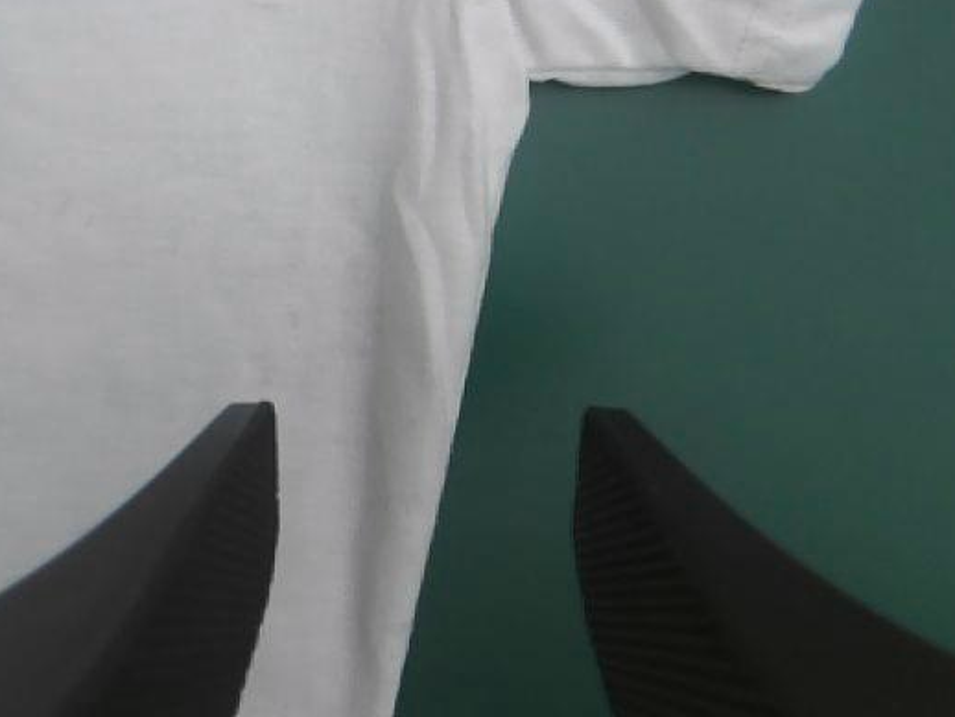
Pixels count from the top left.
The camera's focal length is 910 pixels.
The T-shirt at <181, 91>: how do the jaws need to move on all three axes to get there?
For the jaws to reach the T-shirt at <181, 91>, they need to travel 0.050 meters to the left, 0.034 meters up and 0.080 meters forward.
